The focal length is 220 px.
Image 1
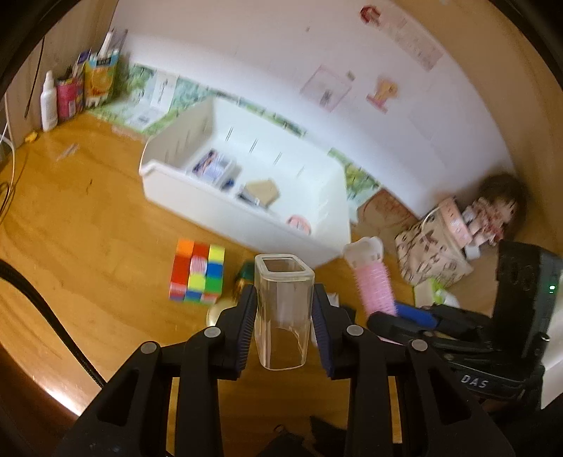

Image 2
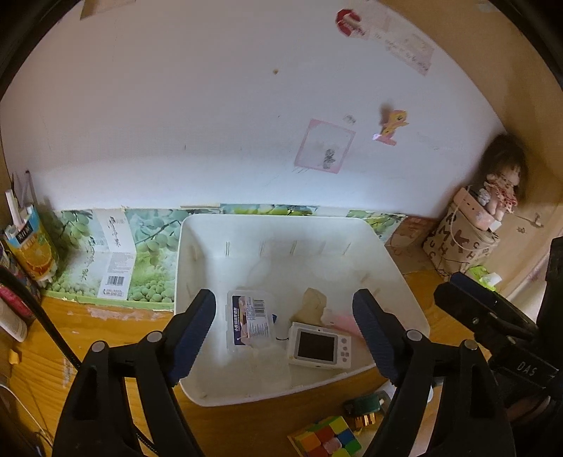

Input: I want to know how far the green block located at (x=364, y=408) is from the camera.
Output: Roughly 18.6 centimeters.
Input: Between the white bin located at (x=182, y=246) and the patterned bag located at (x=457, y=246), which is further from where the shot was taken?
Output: That would be the patterned bag.
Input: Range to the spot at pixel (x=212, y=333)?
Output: 25.9 centimeters or so.
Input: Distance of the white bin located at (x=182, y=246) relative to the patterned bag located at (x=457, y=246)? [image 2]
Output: They're about 57.8 centimeters apart.
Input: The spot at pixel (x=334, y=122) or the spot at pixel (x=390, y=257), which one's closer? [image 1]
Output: The spot at pixel (x=334, y=122), by the look of it.
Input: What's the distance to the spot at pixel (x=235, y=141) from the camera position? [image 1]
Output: Depth: 42.9 centimeters.
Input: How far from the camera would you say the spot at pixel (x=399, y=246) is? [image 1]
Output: Looks like 54.4 centimeters.
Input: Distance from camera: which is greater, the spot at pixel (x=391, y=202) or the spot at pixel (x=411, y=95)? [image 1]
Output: That's the spot at pixel (x=391, y=202).
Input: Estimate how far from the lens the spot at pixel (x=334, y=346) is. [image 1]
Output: The camera is 7.0 centimeters from the spot at pixel (x=334, y=346).
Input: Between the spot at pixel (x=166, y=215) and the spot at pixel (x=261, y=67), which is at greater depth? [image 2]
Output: The spot at pixel (x=166, y=215) is the more distant one.
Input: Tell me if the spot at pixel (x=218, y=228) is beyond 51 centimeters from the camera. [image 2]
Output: no
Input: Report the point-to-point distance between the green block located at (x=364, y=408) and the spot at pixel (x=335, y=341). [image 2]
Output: Looks like 10.4 centimeters.
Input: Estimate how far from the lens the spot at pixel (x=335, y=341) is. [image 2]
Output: 26.3 centimeters, roughly.
